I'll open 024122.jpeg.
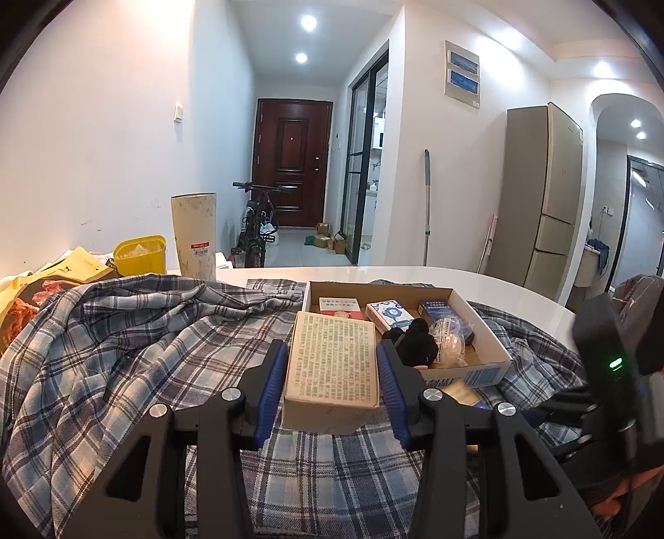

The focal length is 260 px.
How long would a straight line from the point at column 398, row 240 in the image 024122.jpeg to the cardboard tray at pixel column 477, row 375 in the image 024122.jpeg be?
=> Around 57.1 inches, point to point.
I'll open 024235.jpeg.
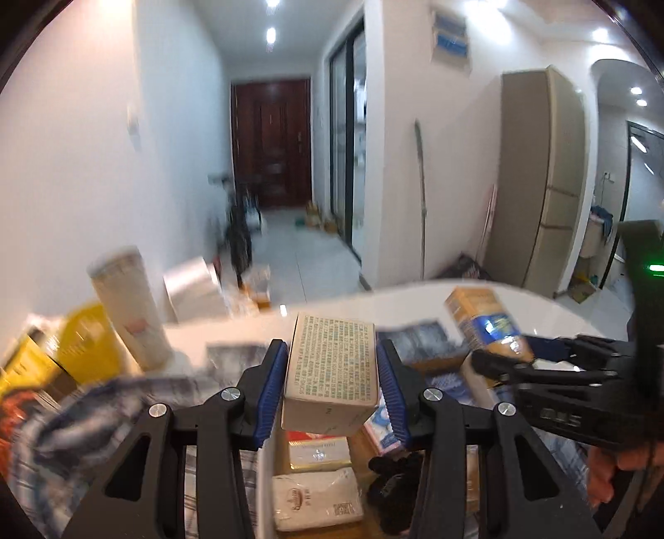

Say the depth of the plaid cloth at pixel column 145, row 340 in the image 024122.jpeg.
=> The plaid cloth at pixel column 145, row 340 in the image 024122.jpeg sits about 9.3 inches away.
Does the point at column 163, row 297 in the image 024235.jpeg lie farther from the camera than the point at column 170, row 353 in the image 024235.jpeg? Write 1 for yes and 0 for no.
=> 1
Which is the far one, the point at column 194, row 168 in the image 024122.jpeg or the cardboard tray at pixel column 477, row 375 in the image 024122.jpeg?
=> That's the point at column 194, row 168 in the image 024122.jpeg.
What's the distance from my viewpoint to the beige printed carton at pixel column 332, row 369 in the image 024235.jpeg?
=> Approximately 4.3 inches.
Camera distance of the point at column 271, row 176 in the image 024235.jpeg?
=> Looks like 141.2 inches.
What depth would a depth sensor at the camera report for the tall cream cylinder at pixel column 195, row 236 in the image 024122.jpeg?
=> Approximately 14.4 inches.
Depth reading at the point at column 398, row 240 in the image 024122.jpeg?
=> The depth is 63.1 inches.
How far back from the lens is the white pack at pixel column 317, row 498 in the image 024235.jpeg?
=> The white pack at pixel column 317, row 498 in the image 024235.jpeg sits about 5.9 inches away.
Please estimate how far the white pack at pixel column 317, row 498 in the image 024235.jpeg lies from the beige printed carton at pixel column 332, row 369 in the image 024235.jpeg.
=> Approximately 5.8 inches.
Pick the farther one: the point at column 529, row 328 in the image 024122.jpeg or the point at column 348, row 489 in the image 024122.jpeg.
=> I'd go with the point at column 529, row 328 in the image 024122.jpeg.
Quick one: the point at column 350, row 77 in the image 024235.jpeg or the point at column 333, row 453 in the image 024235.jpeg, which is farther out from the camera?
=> That would be the point at column 350, row 77 in the image 024235.jpeg.
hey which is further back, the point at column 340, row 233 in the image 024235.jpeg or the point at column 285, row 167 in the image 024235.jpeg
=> The point at column 285, row 167 in the image 024235.jpeg is farther.
